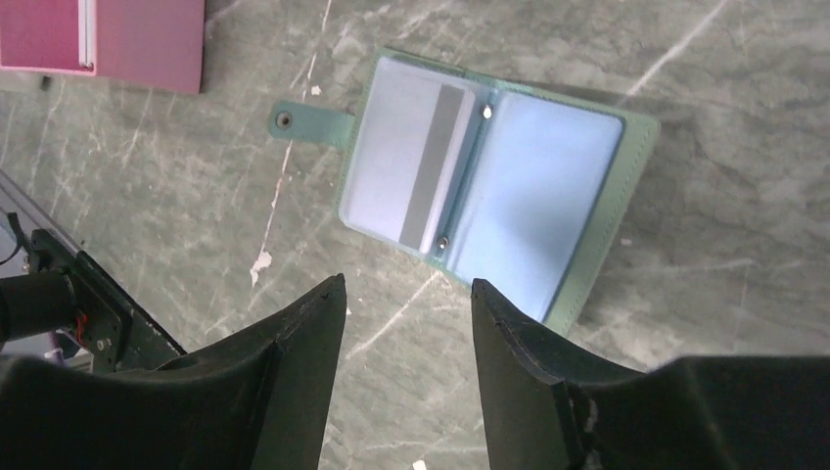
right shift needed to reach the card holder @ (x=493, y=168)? yes
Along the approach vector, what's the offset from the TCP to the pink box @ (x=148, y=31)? 20.1 centimeters
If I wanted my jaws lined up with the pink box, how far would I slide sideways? left: 17.8 centimeters
